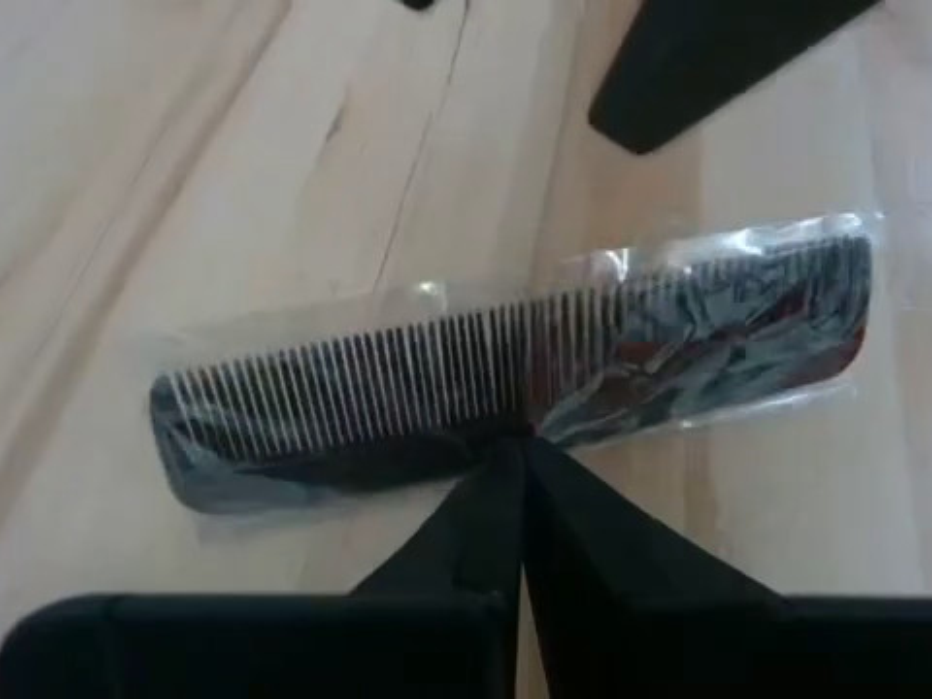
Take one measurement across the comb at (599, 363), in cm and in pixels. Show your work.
Actual size ≈ 12.4 cm
Edge pixels: (161, 453), (867, 308)
Size in pixels = √((867 − 161)² + (453 − 308)²) = 721 px
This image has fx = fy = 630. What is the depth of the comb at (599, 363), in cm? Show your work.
Distance = focal length × actual size / size in pixels = 630 × 12.4 / 721 = 10.8 cm
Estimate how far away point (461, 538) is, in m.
0.068
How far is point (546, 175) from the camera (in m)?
0.145
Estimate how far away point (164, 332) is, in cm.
11.9
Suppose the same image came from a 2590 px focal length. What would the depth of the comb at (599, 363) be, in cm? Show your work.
Distance = focal length × actual size / size in pixels = 2590 × 12.4 / 721 = 44.5 cm
